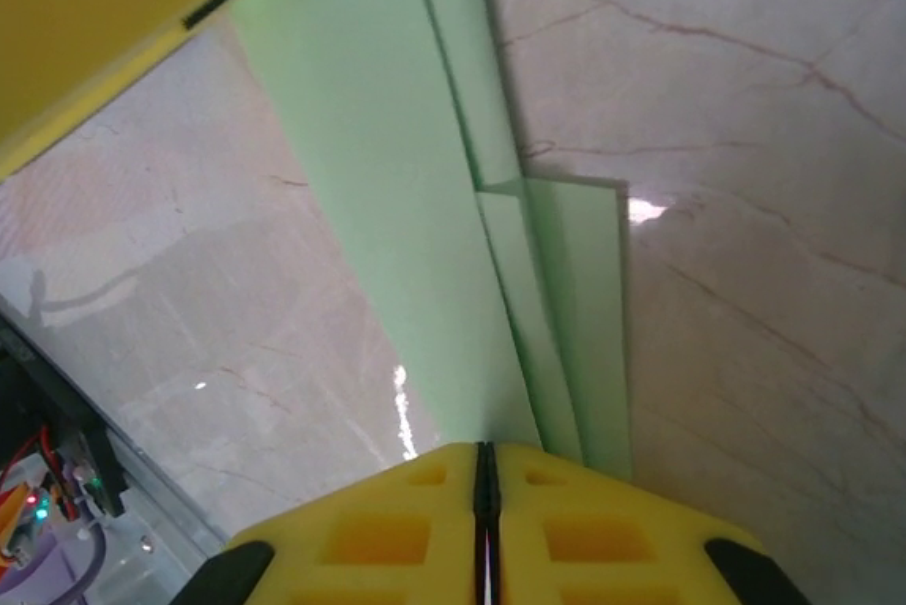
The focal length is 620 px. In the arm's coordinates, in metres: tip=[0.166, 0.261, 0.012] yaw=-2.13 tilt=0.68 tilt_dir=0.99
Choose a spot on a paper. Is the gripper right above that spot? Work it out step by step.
Paper: pixel (335, 29)
Where the gripper would land: (512, 450)
Gap right in the image ≈ -0.029 m
Gap up in the image ≈ 0.062 m
Image right, in the arm's axes = (cos(yaw), sin(yaw)) = (cos(-2.13), sin(-2.13)) = (-0.531, -0.848)
Image up, in the arm's axes = (-sin(yaw), cos(yaw)) = (0.848, -0.531)
Move = gap right · image right + gap up · image up = -0.029 · (-0.531, -0.848) + 0.062 · (0.848, -0.531) = (0.068, -0.008) m
Goal = tip + move = (0.166, 0.261) + (0.068, -0.008) = (0.234, 0.253) m
Distance to move = √(0.068² + (-0.008)²) = 0.068 m
Lined up (within 0.02 m)? 0.068 ≥ 0.02, so no
